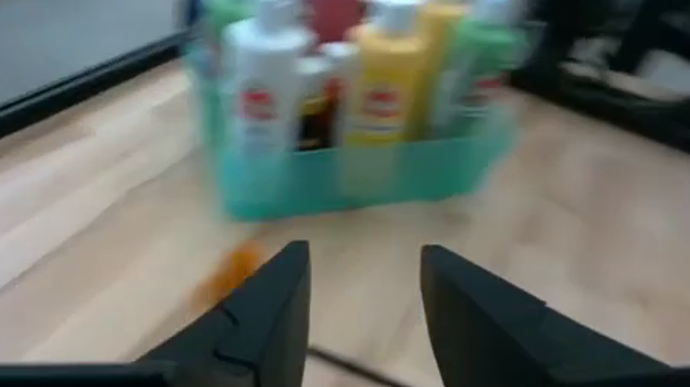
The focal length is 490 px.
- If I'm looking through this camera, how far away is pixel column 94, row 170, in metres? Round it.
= 0.39
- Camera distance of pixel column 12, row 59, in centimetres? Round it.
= 199
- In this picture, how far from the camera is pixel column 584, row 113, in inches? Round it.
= 24
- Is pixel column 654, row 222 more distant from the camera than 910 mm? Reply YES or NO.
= NO.
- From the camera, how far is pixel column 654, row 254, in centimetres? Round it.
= 43
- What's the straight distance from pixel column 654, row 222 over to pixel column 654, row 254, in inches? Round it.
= 2
